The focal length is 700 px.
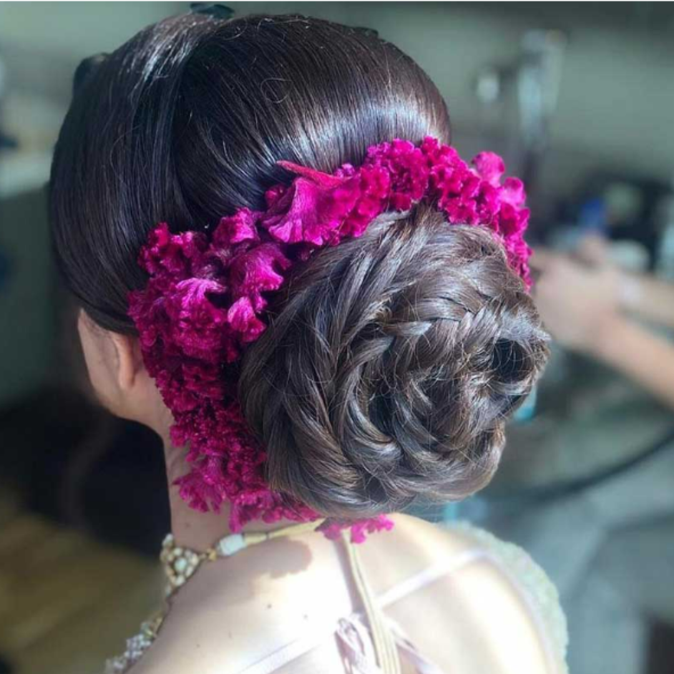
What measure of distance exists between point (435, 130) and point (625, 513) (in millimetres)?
567

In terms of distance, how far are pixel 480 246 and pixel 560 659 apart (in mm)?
503

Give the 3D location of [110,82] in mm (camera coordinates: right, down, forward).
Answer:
(-186, -209, 573)

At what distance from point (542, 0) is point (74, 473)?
952mm

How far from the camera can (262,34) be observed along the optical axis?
52 cm

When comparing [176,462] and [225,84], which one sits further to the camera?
[176,462]

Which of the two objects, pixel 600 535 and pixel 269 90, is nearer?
pixel 269 90

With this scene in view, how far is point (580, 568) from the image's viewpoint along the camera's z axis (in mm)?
807

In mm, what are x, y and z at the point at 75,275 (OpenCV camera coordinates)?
(-221, -52, 587)

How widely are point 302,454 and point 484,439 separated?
130 mm

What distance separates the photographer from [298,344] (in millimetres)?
433

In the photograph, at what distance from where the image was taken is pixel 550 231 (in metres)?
0.90

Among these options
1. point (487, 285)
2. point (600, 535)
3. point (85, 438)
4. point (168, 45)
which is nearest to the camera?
point (487, 285)

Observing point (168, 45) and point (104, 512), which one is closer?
point (168, 45)

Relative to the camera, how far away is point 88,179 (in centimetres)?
55

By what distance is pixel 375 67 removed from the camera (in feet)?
1.67

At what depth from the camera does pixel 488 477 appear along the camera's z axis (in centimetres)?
51

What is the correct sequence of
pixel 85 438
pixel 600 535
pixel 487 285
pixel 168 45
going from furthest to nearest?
pixel 85 438 > pixel 600 535 > pixel 168 45 > pixel 487 285

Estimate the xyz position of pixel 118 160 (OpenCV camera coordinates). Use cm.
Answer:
(-17, -13, 53)

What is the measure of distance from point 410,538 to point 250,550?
0.59ft

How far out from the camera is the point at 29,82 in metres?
0.86

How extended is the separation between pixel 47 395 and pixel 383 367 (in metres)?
0.74

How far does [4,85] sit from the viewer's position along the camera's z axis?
0.87m
